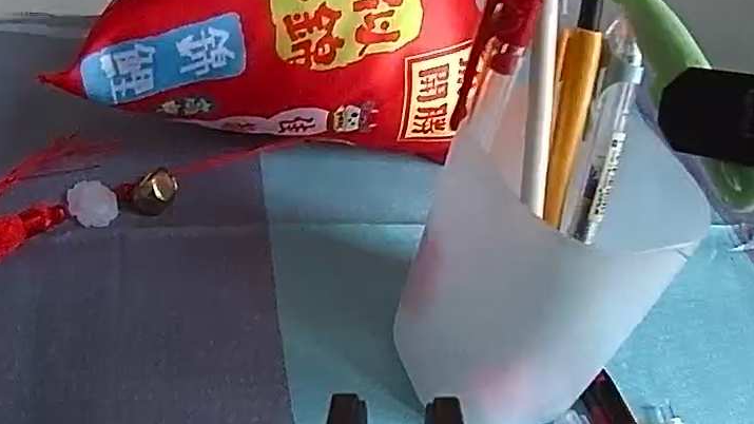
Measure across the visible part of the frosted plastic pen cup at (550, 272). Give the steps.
Physical size ≈ 6.9 cm
Opposite edges: (436, 187), (629, 332)
Size in pixels = √((629 - 436)² + (332 - 187)²) = 241 px
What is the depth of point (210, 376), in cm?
20.1
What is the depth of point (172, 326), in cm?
21.0
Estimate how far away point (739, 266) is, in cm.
31.1
